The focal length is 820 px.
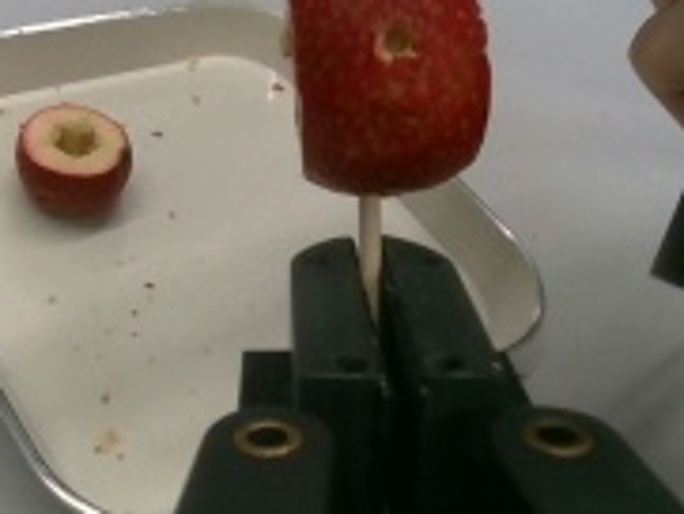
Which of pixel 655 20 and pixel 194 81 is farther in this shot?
pixel 194 81

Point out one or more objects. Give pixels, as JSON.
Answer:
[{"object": "thin wooden skewer", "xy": [368, 232]}]

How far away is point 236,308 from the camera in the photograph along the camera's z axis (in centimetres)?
21.0

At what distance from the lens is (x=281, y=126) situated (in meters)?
0.26

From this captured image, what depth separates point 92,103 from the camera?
0.24 meters

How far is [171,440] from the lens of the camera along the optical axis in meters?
0.18

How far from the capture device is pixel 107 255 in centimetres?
20.5

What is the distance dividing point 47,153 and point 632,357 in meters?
0.18

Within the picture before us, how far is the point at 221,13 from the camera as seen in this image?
269 millimetres

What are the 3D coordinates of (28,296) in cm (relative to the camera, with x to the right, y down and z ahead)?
(-7.5, 0.9, 18.9)

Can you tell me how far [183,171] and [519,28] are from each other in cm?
20.8

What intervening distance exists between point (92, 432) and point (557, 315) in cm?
14.8

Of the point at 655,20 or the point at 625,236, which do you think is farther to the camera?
the point at 625,236

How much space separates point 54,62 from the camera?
0.771 feet

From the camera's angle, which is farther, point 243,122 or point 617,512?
point 243,122

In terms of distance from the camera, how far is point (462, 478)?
7.7 centimetres

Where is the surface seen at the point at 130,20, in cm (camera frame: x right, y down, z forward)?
(-6.5, -7.3, 24.7)

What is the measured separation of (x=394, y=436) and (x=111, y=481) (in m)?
0.10
